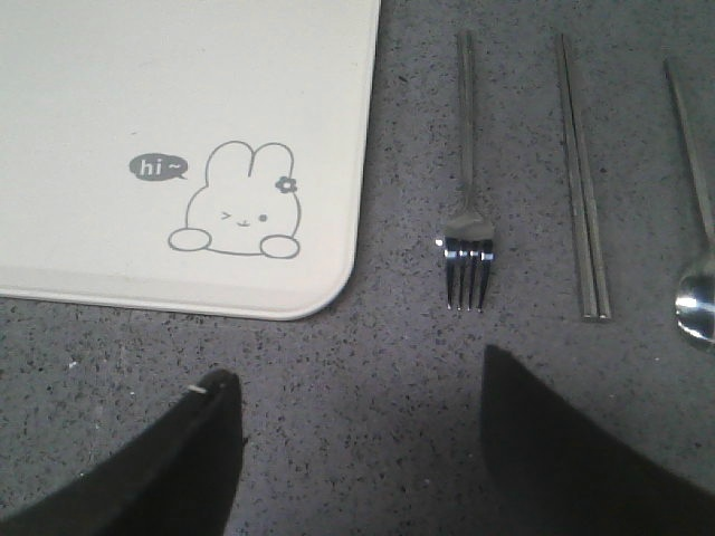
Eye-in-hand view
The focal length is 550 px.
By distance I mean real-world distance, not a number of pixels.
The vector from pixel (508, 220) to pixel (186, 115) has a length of 19 cm.
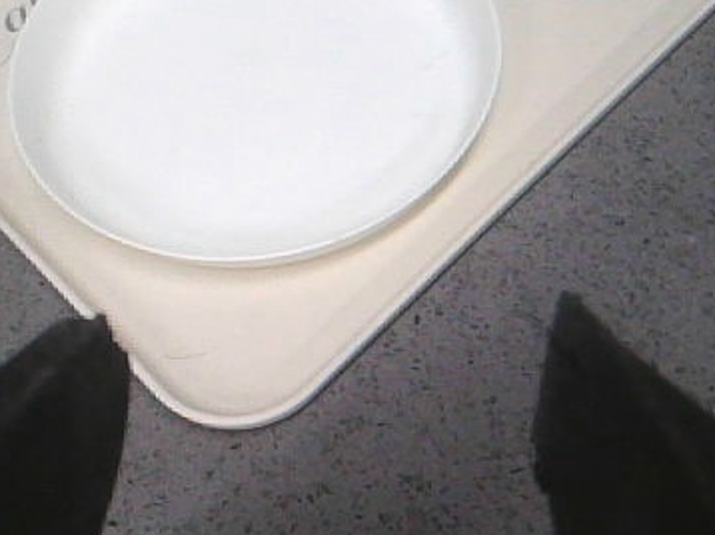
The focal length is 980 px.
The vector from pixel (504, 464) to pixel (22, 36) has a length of 24 cm.
